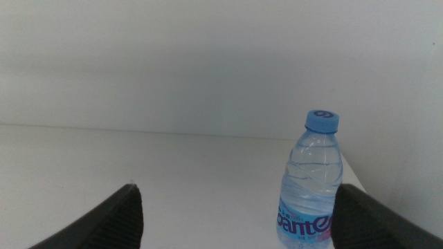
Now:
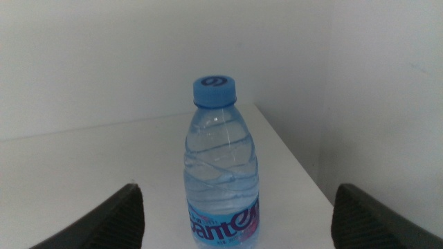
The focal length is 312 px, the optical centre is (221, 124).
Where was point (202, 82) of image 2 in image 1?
[314, 113]
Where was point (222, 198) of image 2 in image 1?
[310, 202]
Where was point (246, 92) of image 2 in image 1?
hidden
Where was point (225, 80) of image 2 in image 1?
[332, 115]
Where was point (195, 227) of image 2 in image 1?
[282, 221]
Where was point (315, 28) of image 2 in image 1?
[407, 87]
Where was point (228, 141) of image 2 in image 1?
[324, 161]
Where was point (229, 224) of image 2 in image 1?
[311, 224]
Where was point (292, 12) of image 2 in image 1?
[387, 70]
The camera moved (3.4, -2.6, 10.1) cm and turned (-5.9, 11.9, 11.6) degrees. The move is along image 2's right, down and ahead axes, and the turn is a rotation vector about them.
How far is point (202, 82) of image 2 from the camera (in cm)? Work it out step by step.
Match in image 1: (314, 113)
Lens distortion: small
Corrected for the turn = (314, 113) rotated by (5.9, -11.9, -11.6) degrees = (241, 70)
Shift in x = 241 − 202 = 39 px
Pixels from centre = 241 − 221 = 20 px
Depth = (focal length × move right − pixels from centre × move ahead) ÷ shift = (312 × 3.4 − 20 × 10.1) ÷ 39 = (1060.8 − 202) ÷ 39 = 858.8 ÷ 39 = 22.0 cm
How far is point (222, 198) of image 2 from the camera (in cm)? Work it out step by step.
Match in image 1: (310, 202)
Lens distortion: small
Corrected for the turn = (310, 202) rotated by (5.9, -11.9, -11.6) degrees = (252, 154)
Shift in y = 154 − 198 = -44 px
Pixels from centre = 154 − 124 = 30 px
Depth = (focal length × move down − pixels from centre × move ahead) ÷ shift = (312 × (-2.6) − 30 × 10.1) ÷ (-44) = (-811.2 − 303) ÷ (-44) = -1114.2 ÷ (-44) = 25.3 cm
